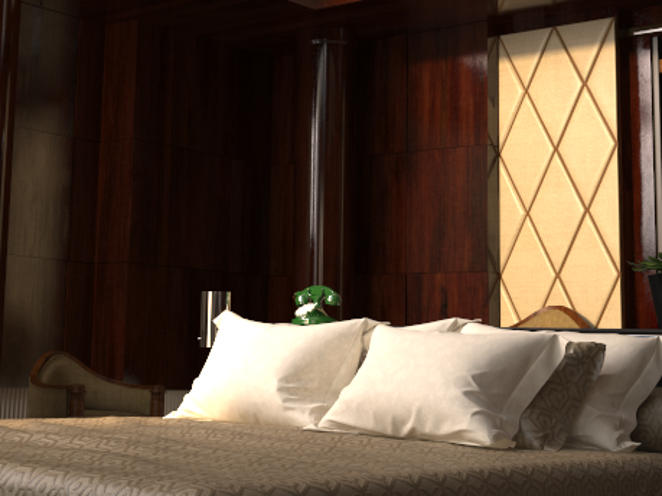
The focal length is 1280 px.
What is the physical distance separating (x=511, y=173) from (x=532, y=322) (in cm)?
74

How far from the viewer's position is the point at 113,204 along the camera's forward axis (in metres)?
6.25

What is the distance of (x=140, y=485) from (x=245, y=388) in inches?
54.3

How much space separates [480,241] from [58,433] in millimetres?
3956

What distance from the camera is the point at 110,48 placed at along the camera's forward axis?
6356 mm

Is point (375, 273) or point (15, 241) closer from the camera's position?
point (15, 241)

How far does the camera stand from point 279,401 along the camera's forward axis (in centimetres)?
316

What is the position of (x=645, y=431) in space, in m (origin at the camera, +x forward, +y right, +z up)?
(3.18, 0.73, -0.43)

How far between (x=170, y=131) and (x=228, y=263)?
0.78 metres

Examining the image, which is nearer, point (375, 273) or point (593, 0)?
point (593, 0)

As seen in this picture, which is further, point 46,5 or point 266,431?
point 46,5

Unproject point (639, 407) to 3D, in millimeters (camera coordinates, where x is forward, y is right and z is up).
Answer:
(3192, 726, -373)

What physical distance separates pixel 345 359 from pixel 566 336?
546 mm

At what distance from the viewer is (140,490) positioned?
1.84 metres

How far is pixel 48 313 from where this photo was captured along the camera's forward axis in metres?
6.05

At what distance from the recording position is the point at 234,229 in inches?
267

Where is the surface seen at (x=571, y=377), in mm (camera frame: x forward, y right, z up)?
(3036, 543, -290)

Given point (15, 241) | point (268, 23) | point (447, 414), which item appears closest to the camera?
point (447, 414)

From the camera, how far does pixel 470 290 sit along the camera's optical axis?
622 cm

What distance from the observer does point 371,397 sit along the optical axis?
9.78ft

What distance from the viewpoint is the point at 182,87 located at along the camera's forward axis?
21.3ft

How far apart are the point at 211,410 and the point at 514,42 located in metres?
3.49

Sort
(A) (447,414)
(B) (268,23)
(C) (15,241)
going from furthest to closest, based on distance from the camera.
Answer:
(B) (268,23), (C) (15,241), (A) (447,414)
